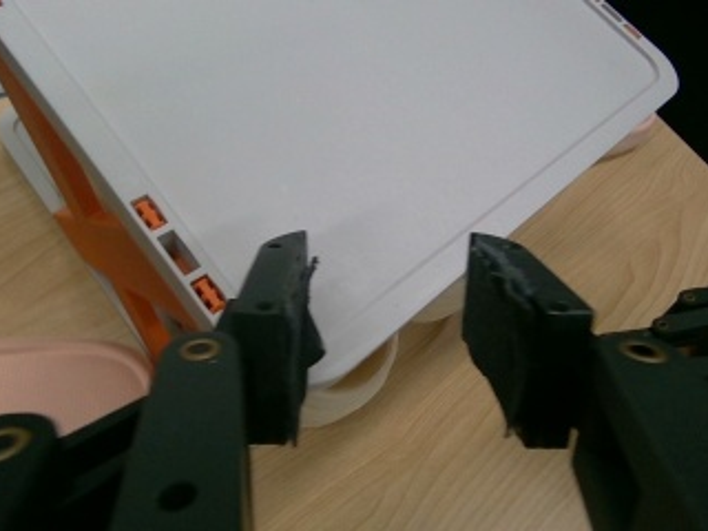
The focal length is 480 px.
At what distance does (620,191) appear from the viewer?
456 mm

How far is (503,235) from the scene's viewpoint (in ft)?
0.503

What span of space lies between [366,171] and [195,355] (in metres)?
0.092

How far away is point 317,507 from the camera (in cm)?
25.8

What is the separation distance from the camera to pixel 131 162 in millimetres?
126

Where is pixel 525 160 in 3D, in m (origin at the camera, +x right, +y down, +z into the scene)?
(0.061, -0.037, 0.172)

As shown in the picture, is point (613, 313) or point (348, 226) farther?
point (613, 313)

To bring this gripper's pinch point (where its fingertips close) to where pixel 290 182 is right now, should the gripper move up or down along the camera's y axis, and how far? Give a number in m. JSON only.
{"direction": "up", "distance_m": 0.030}

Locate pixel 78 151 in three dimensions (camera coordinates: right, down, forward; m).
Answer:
(-0.075, -0.031, 0.127)

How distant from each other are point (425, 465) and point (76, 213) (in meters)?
0.230

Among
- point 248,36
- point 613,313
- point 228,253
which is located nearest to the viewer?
point 228,253

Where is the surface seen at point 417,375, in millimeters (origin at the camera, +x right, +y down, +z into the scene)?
(41, 71, 311)

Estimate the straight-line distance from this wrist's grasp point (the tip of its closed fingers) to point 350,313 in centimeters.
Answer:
1.6

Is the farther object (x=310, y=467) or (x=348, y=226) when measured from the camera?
(x=310, y=467)

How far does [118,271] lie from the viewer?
185mm

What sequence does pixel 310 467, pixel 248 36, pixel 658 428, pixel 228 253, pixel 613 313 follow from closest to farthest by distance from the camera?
pixel 658 428, pixel 228 253, pixel 248 36, pixel 310 467, pixel 613 313

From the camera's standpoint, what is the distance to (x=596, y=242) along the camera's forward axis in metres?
0.416

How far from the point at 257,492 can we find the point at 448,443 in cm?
11.8

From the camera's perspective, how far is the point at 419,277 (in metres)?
0.137

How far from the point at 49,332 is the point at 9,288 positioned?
0.035 m

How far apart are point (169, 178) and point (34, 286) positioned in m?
0.192

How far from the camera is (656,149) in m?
0.505

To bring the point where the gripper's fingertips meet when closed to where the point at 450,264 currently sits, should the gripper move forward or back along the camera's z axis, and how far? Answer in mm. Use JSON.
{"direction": "forward", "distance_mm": 29}

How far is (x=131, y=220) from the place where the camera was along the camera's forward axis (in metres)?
0.120

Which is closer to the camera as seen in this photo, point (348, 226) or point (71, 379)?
point (348, 226)

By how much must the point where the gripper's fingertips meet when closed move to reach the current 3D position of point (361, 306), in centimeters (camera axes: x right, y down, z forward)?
(-0.5, 0.4, 1.4)

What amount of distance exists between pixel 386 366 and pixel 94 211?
0.488 ft
